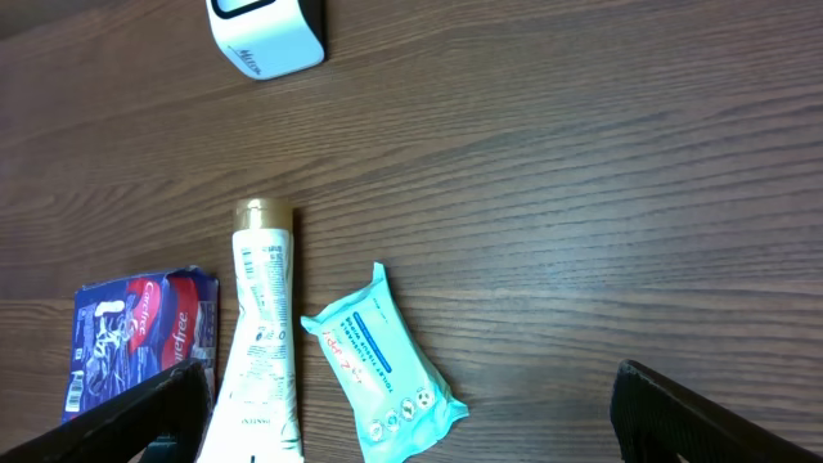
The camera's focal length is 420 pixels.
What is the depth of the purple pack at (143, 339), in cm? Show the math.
Actual span ≈ 12.2 cm
Edges: (70, 354), (214, 326)
Span in pixels = √((214 − 70)² + (354 − 326)²) = 147 px
Depth = focal length × actual span ÷ span in pixels = 420 × 12.2 ÷ 147 = 34.9 cm
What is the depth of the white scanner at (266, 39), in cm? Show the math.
Actual span ≈ 9.3 cm
Edges: (215, 39), (320, 39)
Span in pixels = 320 − 215 = 105 px
Depth = focal length × actual span ÷ span in pixels = 420 × 9.3 ÷ 105 = 37.2 cm
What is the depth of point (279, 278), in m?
0.321
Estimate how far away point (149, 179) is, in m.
0.443
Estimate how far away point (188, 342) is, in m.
0.336
